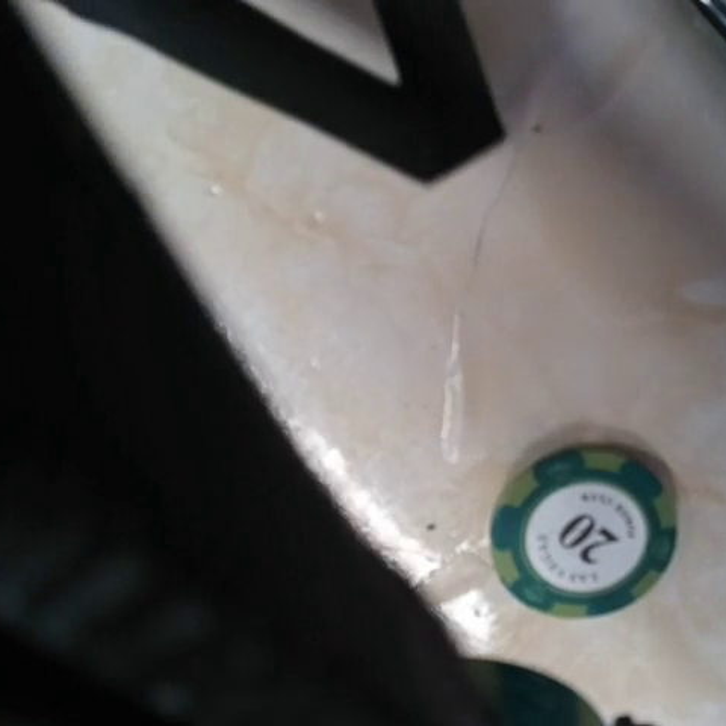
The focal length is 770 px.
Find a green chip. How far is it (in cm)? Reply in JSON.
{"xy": [583, 533], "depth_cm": 16.1}
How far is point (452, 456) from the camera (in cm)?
16.7
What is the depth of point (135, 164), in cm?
15.8
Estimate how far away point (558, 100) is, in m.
0.149
